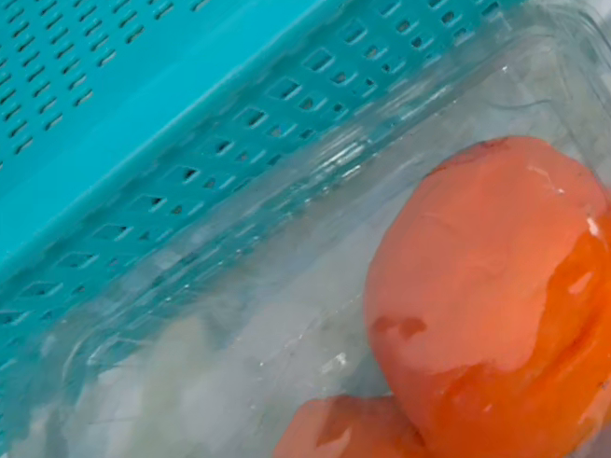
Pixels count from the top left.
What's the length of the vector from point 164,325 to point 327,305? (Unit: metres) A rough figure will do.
approximately 0.06 metres
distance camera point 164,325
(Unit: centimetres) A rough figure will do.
approximately 27 centimetres
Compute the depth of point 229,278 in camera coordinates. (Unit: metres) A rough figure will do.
approximately 0.26 metres
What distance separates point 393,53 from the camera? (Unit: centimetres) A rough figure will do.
approximately 19 centimetres
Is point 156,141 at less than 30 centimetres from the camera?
yes
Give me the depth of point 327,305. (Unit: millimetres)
approximately 234 millimetres
